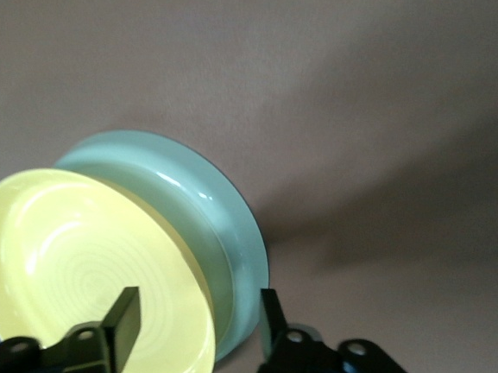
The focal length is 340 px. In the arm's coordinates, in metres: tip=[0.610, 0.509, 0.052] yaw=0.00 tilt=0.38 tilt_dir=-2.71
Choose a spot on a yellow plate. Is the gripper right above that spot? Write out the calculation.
Yellow plate: at (59, 241)
Going straight down, the gripper lands at: (209, 295)
Gap right in the picture ≈ -0.121 m
Gap up in the picture ≈ 0.002 m
Picture right, in the arm's axes = (cos(yaw), sin(yaw)) = (cos(0.00), sin(0.00)) = (1.000, 0.000)
Picture up, in the arm's axes = (-sin(yaw), cos(yaw)) = (0.000, 1.000)
Move = gap right × picture right + gap up × picture up = -0.121 × (1.000, 0.000) + 0.002 × (0.000, 1.000) = (-0.121, 0.002) m
Goal = tip + move = (0.610, 0.509) + (-0.121, 0.002) = (0.489, 0.511) m
Distance to move = √((-0.121)² + 0.002²) = 0.121 m
Lined up (within 0.02 m)? 0.121 ≥ 0.02, so no
